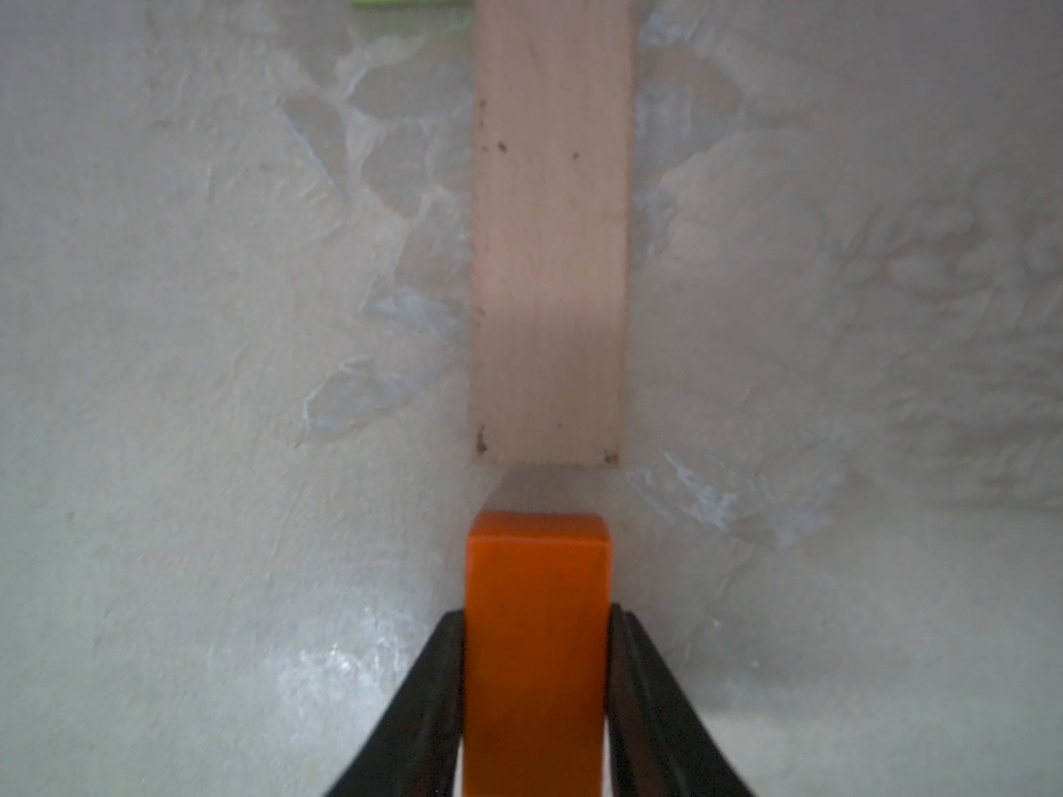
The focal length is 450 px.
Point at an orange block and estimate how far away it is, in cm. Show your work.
Location: (539, 560)
Endpoints: (465, 654), (606, 658)
Apparent size = sqrt((606 - 465)^2 + (658 - 654)^2) = 141 px
True size ≈ 2.7 cm
Depth = focal length * true size / apparent size = 450 * 2.7 / 141 = 8.6 cm
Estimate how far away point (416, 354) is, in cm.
10.0
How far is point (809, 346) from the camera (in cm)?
9.8
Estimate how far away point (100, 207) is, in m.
0.10
